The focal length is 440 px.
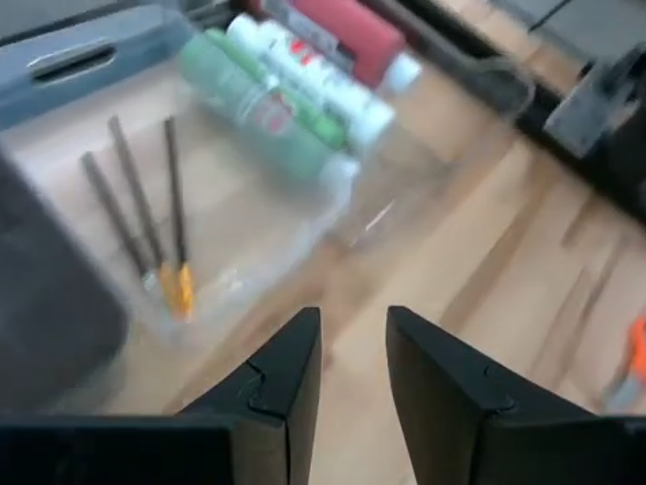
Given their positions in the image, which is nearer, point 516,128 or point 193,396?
point 193,396

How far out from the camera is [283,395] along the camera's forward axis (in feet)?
0.206

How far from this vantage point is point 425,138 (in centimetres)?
41.0

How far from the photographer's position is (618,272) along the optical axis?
0.384 metres

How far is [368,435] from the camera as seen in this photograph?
0.266 metres

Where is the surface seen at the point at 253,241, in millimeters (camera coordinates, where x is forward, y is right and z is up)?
(312, -50, 0)

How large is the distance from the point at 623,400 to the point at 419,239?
0.190 metres

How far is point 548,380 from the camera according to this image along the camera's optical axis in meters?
0.316

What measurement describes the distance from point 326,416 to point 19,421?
25.1cm

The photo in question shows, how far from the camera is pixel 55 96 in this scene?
0.320 m

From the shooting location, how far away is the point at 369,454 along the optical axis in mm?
261

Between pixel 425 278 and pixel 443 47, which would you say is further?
pixel 443 47

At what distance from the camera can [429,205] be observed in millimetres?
371

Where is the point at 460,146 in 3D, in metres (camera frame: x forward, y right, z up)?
(0.417, 0.131, 0.091)

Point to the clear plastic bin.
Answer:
(84, 121)

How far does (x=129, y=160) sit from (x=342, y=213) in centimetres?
16.4

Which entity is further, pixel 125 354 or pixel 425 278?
pixel 425 278

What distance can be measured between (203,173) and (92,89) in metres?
0.114
